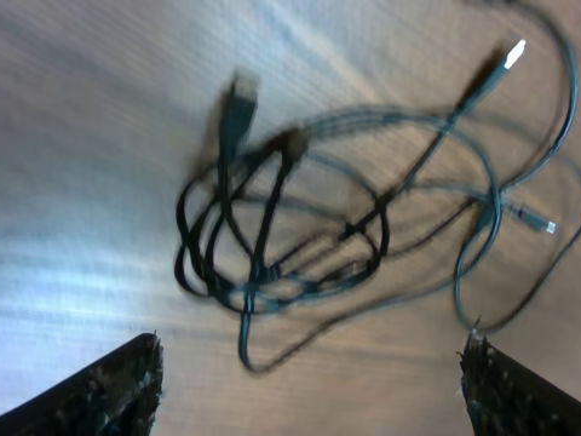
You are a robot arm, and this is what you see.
Operator: If you measured straight from the spot at pixel x=3, y=126 to the spot at pixel x=234, y=184 with a ruler, what would you get?
Robot: It comes to 0.114 metres.
Operator: what depth is the spot at pixel x=340, y=351 at
Robot: It's 0.318 metres away.
Operator: I need the actual distance from the spot at pixel x=340, y=351 to the spot at pixel x=476, y=170, not the on-screen one.
Robot: It's about 0.178 metres.
Operator: Which of the spot at pixel x=347, y=413 and the spot at pixel x=476, y=170 is at the front, depth-wise?
Robot: It looks like the spot at pixel x=476, y=170 is nearer.
Operator: In this picture, how far from the camera is the spot at pixel x=234, y=184?
Robot: 0.237 metres or so.
Operator: How far from the camera would you say the spot at pixel x=174, y=67 is?
Robot: Looks like 0.204 metres.
Operator: What's the depth to the spot at pixel x=3, y=126?
Robot: Its depth is about 0.195 metres.
Operator: the spot at pixel x=370, y=366 further than 0.76 metres from cam
Write 1 for yes and 0 for no.
Robot: 0
